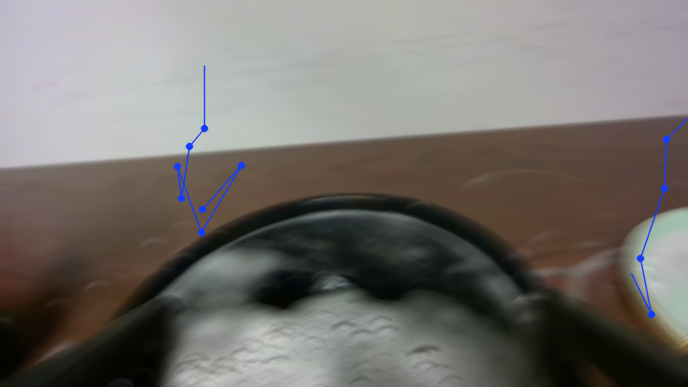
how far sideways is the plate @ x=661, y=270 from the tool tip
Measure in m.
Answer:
right 0.265 m
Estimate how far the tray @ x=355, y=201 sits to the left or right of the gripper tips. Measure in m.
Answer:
right 0.015 m
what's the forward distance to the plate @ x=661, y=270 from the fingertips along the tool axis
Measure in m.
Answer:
0.164 m
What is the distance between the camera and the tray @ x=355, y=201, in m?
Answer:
0.420 m
